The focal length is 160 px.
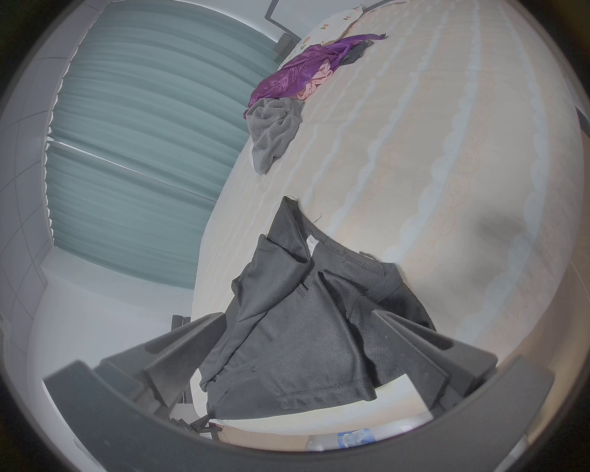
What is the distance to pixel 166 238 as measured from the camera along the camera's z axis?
5.543 feet

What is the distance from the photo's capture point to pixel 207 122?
3.799 ft

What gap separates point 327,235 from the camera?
178 millimetres

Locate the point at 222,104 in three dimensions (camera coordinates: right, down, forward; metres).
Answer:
(-0.660, -1.195, 1.114)

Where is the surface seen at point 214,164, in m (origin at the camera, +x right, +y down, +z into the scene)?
(-0.804, -0.717, 1.407)

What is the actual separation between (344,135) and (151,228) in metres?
2.263

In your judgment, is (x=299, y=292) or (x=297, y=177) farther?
(x=297, y=177)

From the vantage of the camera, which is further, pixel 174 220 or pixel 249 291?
pixel 174 220

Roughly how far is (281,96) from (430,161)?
1.471 ft

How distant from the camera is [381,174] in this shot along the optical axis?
14.1 centimetres

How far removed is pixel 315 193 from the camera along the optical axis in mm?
218

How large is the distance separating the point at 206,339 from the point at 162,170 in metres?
1.875

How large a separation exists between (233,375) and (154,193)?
1.923 metres

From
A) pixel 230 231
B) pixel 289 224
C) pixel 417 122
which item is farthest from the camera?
pixel 230 231

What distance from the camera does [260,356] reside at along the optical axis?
187 millimetres

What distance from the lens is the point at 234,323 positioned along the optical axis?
0.935 feet

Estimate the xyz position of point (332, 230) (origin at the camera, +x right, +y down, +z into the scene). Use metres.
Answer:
(0.042, -0.007, 0.174)

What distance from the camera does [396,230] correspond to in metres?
0.117

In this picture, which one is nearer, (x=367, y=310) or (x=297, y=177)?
(x=367, y=310)

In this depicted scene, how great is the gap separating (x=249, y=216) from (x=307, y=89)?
40.7 cm

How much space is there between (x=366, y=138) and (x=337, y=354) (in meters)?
0.228

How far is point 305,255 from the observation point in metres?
0.184

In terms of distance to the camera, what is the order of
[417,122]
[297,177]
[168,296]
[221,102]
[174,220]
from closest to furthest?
[417,122]
[297,177]
[221,102]
[174,220]
[168,296]
